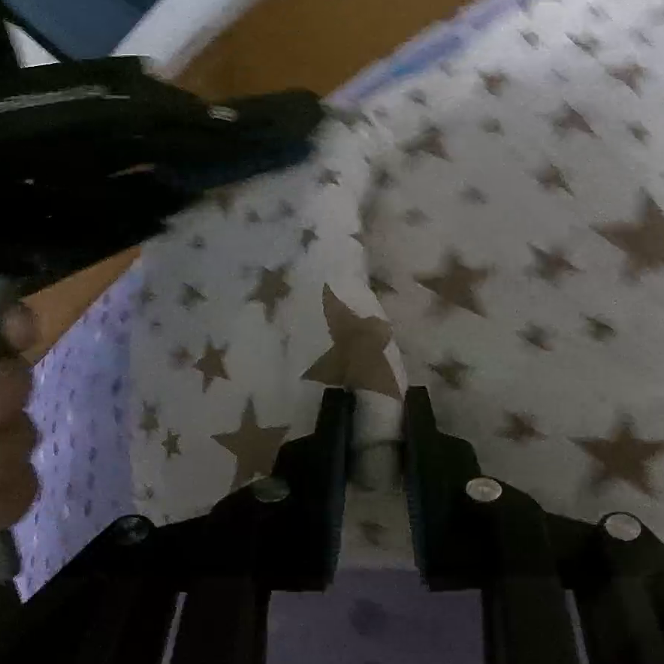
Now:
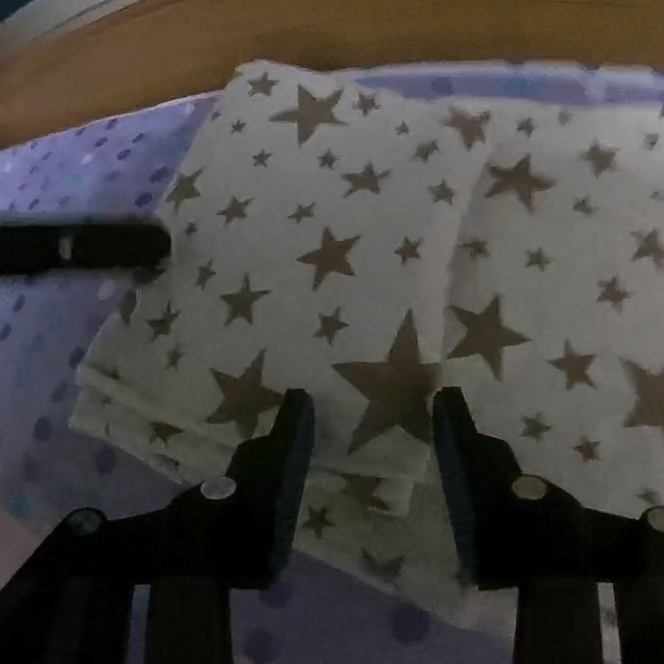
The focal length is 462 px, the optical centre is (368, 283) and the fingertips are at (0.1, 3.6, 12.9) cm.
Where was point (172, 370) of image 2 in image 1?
[175, 456]
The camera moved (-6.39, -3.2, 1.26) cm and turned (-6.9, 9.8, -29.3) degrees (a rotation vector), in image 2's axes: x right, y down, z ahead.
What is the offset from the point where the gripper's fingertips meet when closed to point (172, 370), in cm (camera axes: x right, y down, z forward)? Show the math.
Match in image 1: (175, 456)
Lens distortion: too large to triangulate
Depth by eye ~ 14.5 cm
Right of the camera ~ -6.7 cm
Down from the camera ~ 2.9 cm
Offset = (right, down, depth) - fingertips = (-6.7, 2.9, 14.5) - (0.1, 3.6, 12.9) = (-6.8, -0.7, 1.6) cm
Between the fingers? no
